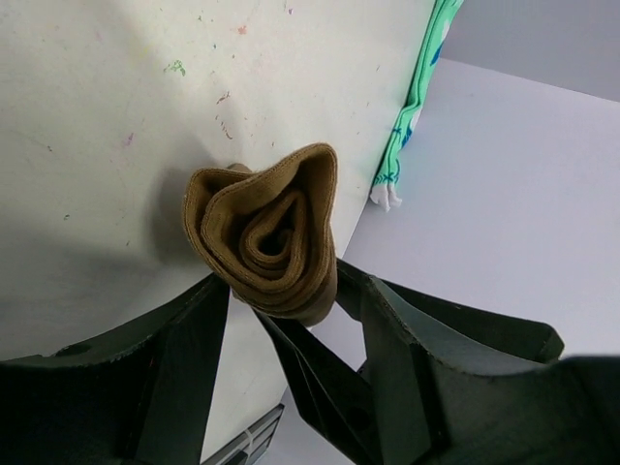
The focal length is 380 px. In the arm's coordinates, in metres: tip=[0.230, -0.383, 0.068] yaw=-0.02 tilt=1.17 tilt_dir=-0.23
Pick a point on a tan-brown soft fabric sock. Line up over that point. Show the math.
Tan-brown soft fabric sock: pixel (257, 227)
Spot straight below the gripper: (177, 230)
Gap right in the picture ≈ 0.003 m
Gap up in the picture ≈ 0.025 m
Picture right, in the arm's axes = (cos(yaw), sin(yaw)) = (cos(-0.02), sin(-0.02)) = (1.000, -0.020)
Picture up, in the arm's axes = (-sin(yaw), cos(yaw)) = (0.020, 1.000)
Move = gap right × picture right + gap up × picture up = 0.003 × (1.000, -0.020) + 0.025 × (0.020, 1.000) = (0.004, 0.025) m
Target = tip + move = (0.230, -0.383) + (0.004, 0.025) = (0.234, -0.358) m
Length of the move = √(0.004² + 0.025²) = 0.025 m
Lined up before the move (within 0.02 m)? 0.025 ≥ 0.02, so no
